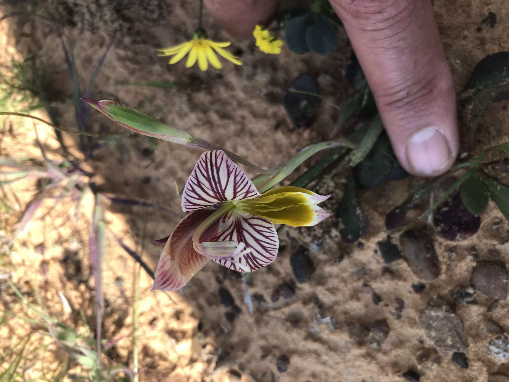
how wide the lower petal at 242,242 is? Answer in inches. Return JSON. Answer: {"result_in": 0.6}
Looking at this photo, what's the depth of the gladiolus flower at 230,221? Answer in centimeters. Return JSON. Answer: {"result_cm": 12.5}
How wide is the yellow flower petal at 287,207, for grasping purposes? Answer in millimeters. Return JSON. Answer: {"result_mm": 9}
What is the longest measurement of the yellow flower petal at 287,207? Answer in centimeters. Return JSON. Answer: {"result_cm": 2.2}
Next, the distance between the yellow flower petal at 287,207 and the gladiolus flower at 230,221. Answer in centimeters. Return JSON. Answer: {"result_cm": 1.9}
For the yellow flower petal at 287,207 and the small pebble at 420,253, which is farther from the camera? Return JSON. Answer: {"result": "small pebble"}
